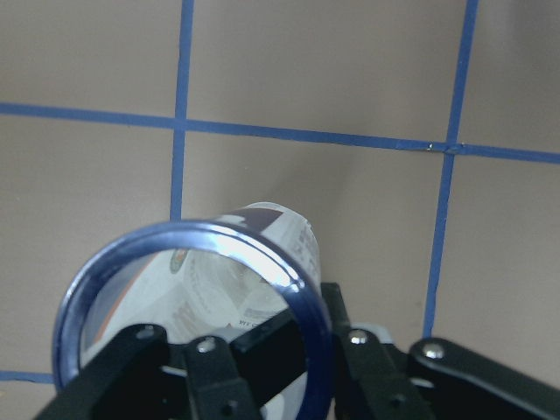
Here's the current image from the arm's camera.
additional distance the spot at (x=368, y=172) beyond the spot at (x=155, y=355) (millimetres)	259
